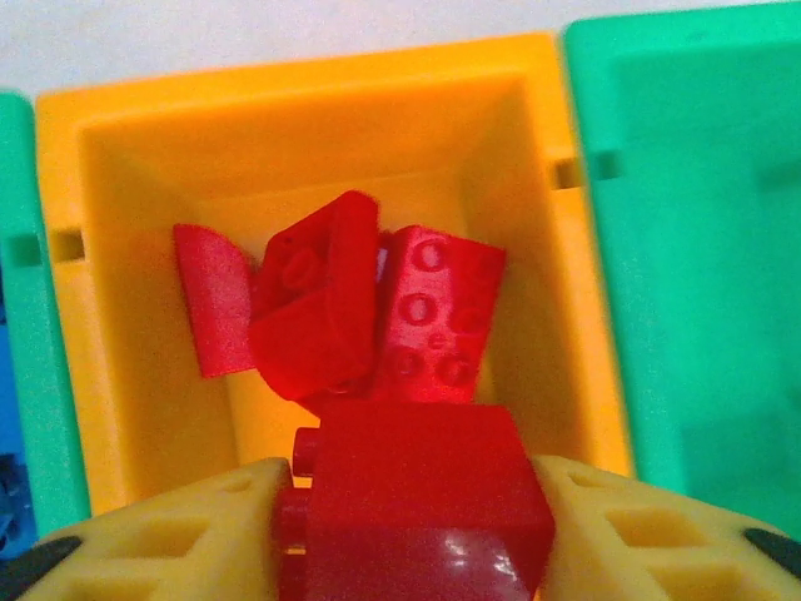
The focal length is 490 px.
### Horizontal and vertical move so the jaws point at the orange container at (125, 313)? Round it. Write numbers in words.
Left: seven centimetres, up: two centimetres

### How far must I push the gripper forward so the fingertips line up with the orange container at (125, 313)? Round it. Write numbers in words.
Three centimetres

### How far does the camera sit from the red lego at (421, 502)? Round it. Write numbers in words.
Eight centimetres

